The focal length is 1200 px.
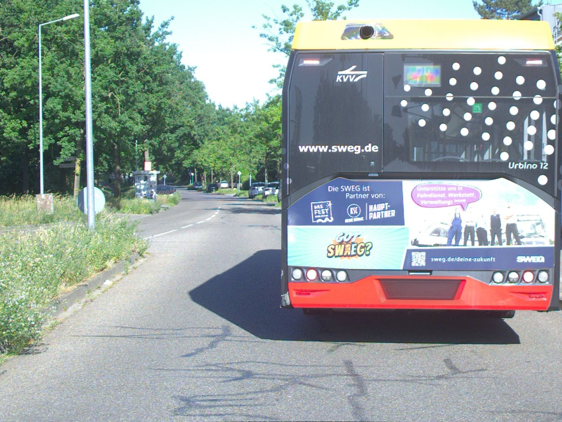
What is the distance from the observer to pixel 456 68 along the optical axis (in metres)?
10.5

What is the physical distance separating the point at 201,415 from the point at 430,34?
167 inches

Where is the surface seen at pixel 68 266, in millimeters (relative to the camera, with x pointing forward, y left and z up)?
(14351, 2527, -651)

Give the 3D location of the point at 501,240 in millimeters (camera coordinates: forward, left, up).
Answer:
(10517, -1934, -256)

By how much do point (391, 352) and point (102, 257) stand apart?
676 cm

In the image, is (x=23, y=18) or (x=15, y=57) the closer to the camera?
(x=23, y=18)

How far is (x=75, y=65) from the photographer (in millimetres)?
55528

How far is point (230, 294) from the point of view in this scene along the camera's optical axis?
16.7 meters

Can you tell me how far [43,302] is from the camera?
11.2 metres

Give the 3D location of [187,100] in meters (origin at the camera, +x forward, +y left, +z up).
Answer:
(66.08, 5.13, 6.04)

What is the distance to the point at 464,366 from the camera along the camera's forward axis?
1030 centimetres

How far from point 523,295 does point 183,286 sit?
8250mm

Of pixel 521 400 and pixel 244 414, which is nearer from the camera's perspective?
pixel 244 414

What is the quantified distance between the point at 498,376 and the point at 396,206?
174 centimetres

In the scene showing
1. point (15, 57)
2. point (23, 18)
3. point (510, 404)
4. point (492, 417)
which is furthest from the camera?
point (15, 57)

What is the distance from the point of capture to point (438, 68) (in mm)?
10533

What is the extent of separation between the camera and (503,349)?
11.4 m

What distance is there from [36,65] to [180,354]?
47.8m

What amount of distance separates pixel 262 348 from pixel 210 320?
235 cm

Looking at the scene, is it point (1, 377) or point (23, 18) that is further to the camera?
point (23, 18)

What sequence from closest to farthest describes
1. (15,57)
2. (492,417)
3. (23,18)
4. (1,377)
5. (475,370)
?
(492,417)
(1,377)
(475,370)
(23,18)
(15,57)

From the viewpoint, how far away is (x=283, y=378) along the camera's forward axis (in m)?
9.47

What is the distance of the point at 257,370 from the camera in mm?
9924
